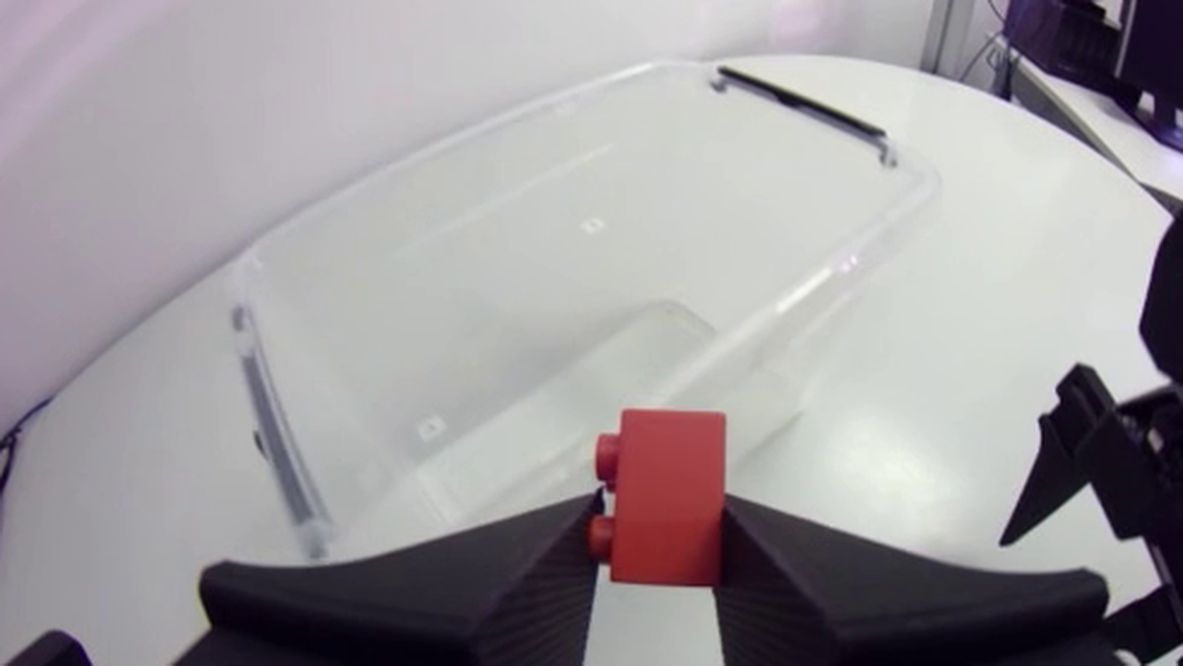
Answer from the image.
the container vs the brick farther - The container
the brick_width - 0.8 inches
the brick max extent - 1.3 inches
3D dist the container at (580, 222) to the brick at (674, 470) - 9.4 inches
